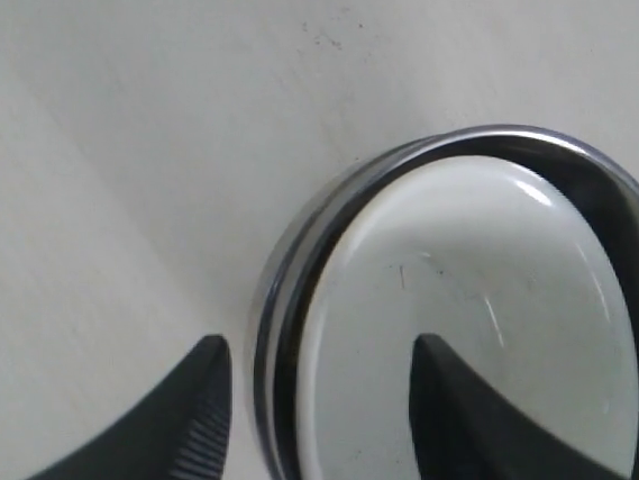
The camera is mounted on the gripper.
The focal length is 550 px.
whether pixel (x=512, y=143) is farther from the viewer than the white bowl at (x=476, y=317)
No.
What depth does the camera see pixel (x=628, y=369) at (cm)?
Pixel (x=628, y=369) sits about 18.9 centimeters away.
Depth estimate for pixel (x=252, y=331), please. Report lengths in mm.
Around 212 millimeters.
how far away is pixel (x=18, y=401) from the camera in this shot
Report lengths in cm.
The depth is 18.6 centimeters.
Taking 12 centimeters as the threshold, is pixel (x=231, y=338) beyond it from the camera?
Yes.
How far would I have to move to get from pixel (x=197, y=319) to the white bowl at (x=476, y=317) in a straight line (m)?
Roughly 0.105 meters in a straight line.
